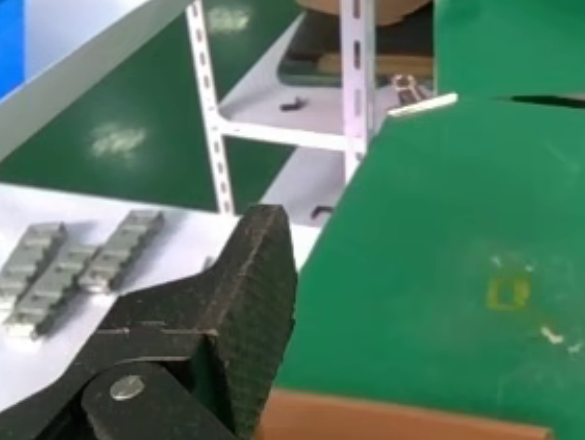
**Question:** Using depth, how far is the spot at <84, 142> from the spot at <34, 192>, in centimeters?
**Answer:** 133 centimeters.

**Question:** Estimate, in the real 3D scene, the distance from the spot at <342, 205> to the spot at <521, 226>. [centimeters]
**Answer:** 15 centimeters.

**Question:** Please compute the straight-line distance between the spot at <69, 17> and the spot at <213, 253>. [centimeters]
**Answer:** 53 centimeters.

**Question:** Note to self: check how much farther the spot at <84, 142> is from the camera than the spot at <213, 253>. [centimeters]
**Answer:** 141 centimeters.

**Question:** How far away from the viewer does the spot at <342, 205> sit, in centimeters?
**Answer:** 79 centimeters.

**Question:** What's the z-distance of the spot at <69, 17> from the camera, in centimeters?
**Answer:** 46 centimeters.

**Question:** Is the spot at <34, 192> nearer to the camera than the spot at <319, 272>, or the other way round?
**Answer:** The spot at <319, 272>.

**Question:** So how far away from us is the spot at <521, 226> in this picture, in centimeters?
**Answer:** 74 centimeters.

